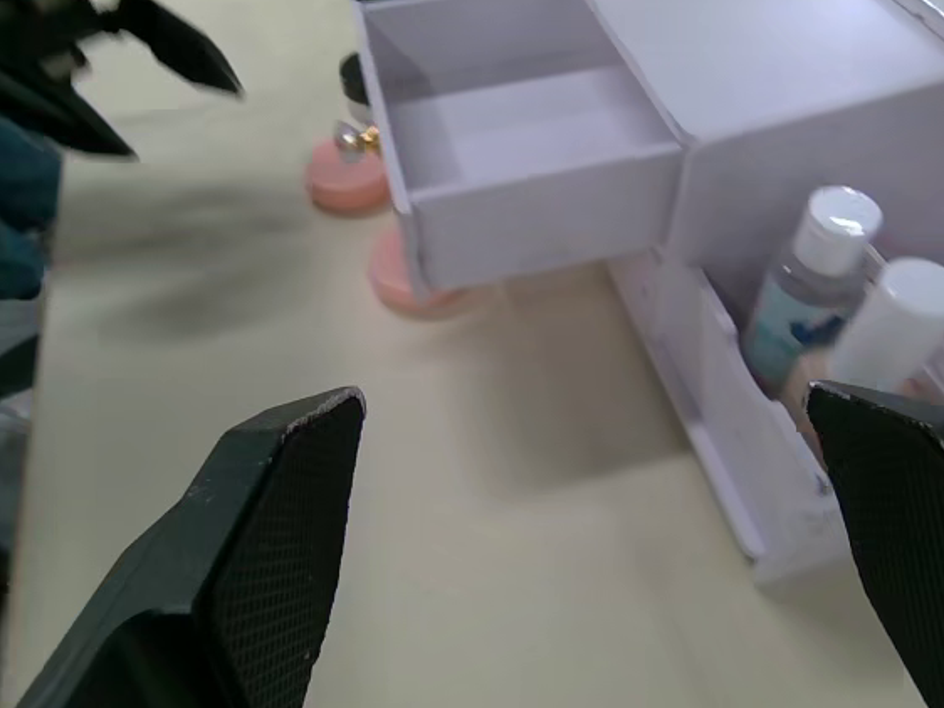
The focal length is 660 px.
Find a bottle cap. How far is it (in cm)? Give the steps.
Pixel: (842, 217)
Opposite edges: (820, 273), (853, 191)
Size in the image = sqrt((853 - 820)^2 + (273 - 191)^2) = 88 px
True size: about 2.8 cm
Distance from the camera = focal length * true size / size in the image = 660 * 2.8 / 88 = 21.0 cm
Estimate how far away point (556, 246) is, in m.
0.250
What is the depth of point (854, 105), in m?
0.225
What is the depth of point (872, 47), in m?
0.263
